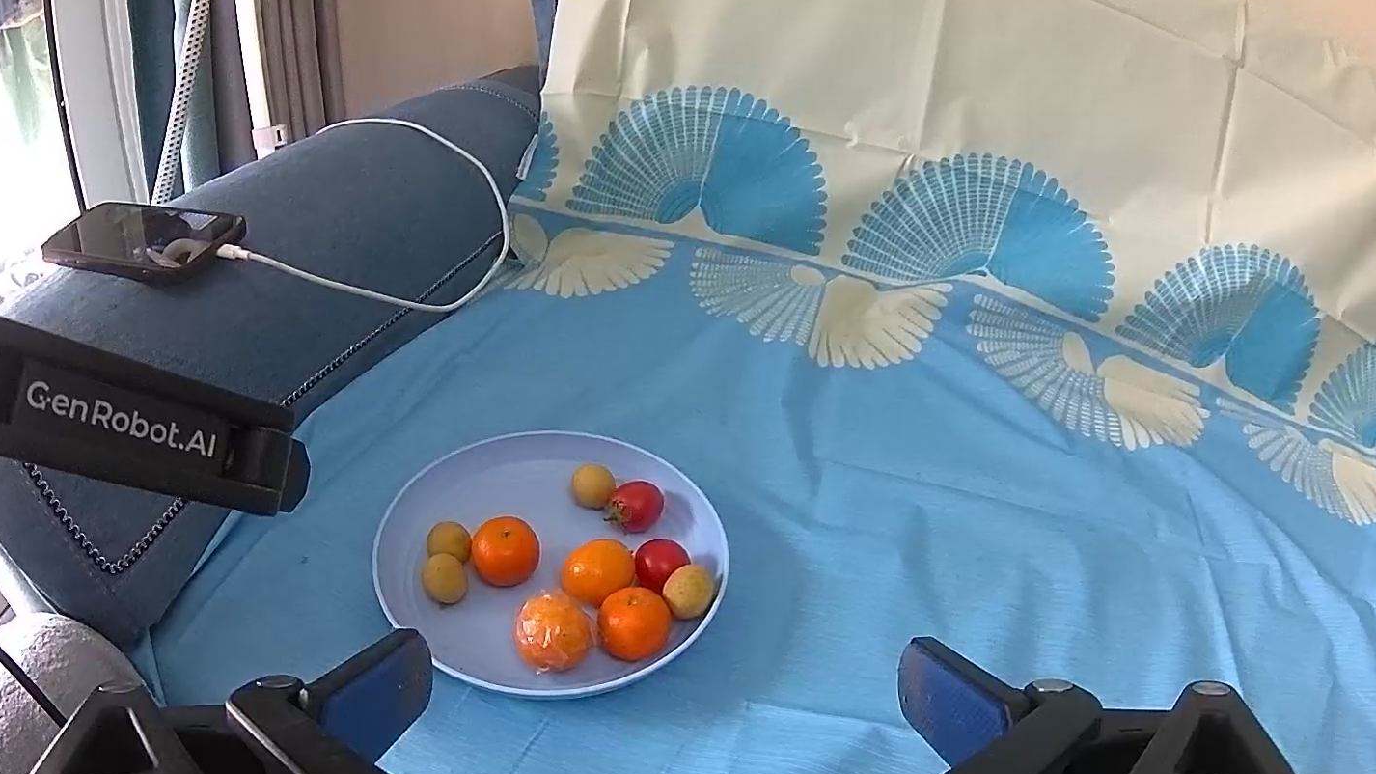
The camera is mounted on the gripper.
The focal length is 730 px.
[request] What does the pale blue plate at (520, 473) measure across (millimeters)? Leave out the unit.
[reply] 197
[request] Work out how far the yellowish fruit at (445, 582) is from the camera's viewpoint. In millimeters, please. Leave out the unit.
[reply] 376
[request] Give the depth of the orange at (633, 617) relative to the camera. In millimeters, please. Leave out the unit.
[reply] 355
